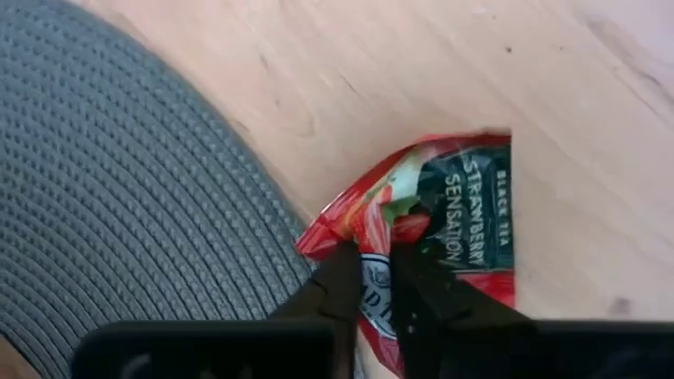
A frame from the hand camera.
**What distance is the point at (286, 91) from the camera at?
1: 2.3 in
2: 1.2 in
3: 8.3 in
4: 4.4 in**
4

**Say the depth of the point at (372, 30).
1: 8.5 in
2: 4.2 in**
2

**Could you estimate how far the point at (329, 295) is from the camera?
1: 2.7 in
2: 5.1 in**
1

